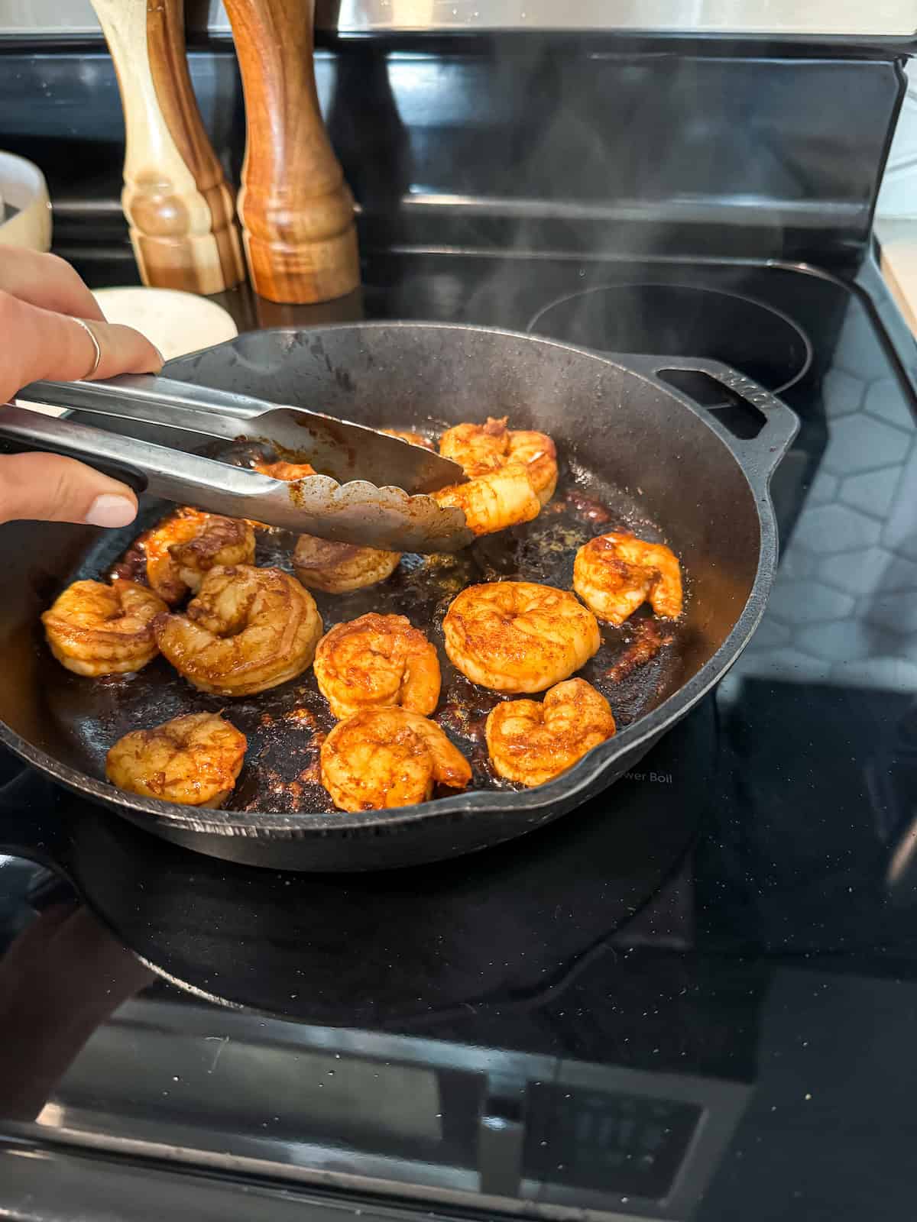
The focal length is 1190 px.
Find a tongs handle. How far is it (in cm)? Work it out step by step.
Location: (153, 403)
Edges: (24, 389), (268, 411)
Size in pixels = sqrt((268 - 24)^2 + (411 - 389)^2) = 245 px
Actual size: about 9.2 cm
Distance = focal length * actual size / size in pixels = 1190 * 9.2 / 245 = 44.7 cm
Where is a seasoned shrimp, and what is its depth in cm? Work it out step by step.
Location: (242, 631)
Edges: (162, 651), (317, 612)
Size in pixels = sqrt((317 - 162)^2 + (651 - 612)^2) = 160 px
Actual size: about 6.2 cm
Distance = focal length * actual size / size in pixels = 1190 * 6.2 / 160 = 46.1 cm
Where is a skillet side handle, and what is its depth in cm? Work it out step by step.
Location: (746, 390)
Edges: (625, 357), (786, 450)
Size in pixels = sqrt((786 - 625)^2 + (450 - 357)^2) = 186 px
Actual size: about 7.4 cm
Distance = focal length * actual size / size in pixels = 1190 * 7.4 / 186 = 47.3 cm
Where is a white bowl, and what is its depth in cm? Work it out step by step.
Location: (168, 318)
Edges: (95, 299), (236, 335)
Size in pixels = sqrt((236 - 95)^2 + (335 - 299)^2) = 146 px
Actual size: about 7.7 cm
Distance = focal length * actual size / size in pixels = 1190 * 7.7 / 146 = 62.8 cm
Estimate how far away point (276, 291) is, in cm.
66.9
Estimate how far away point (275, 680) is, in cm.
46.5
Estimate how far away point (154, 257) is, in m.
0.67
